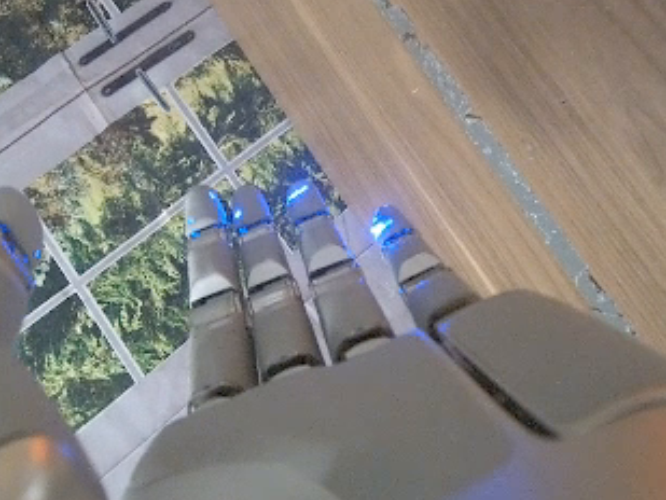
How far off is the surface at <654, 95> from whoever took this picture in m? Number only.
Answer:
0.207
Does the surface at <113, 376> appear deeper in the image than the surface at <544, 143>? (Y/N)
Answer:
Y
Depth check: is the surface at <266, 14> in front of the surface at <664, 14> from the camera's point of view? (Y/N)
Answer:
N
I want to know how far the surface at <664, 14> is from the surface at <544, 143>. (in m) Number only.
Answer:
0.085
